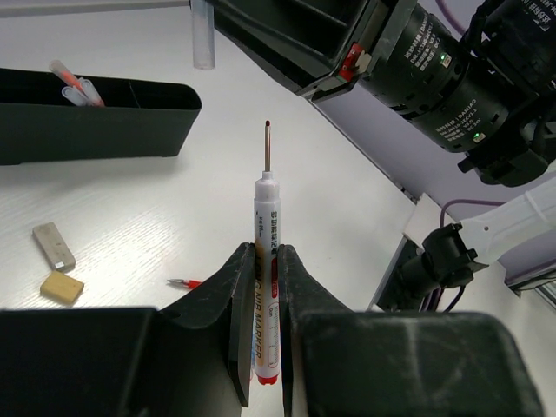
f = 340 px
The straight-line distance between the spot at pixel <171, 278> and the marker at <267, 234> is 30.3 cm.
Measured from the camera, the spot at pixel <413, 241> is 69.4 cm away.
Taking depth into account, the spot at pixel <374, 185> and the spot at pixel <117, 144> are 52.1 cm apart.
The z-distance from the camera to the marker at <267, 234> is 14.0 cm.
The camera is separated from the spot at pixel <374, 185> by 74.7 cm.
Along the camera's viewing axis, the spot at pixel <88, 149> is 41.9 cm out.
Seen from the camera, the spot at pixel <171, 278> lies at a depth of 40.7 cm.
